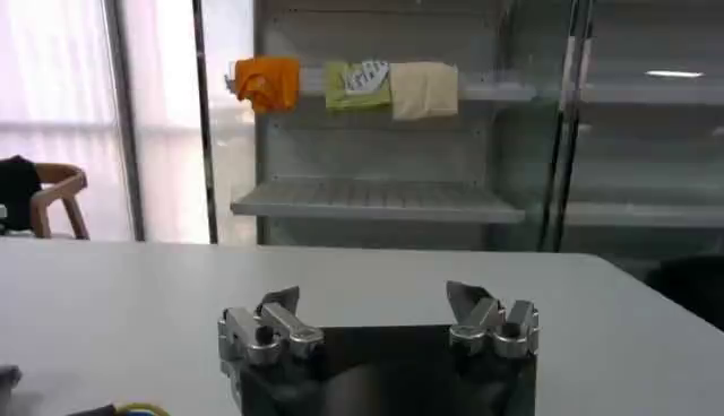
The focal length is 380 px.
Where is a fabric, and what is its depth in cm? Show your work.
Pixel: (423, 81)
Edge pixels: (391, 91), (457, 91)
Size in pixels = 457 - 391 = 66 px
Actual size ≈ 18.6 cm
Depth = focal length × actual size / size in pixels = 380 × 18.6 / 66 = 107.1 cm
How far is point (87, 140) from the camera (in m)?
1.769
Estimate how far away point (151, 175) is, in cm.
177.1
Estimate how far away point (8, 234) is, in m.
1.527
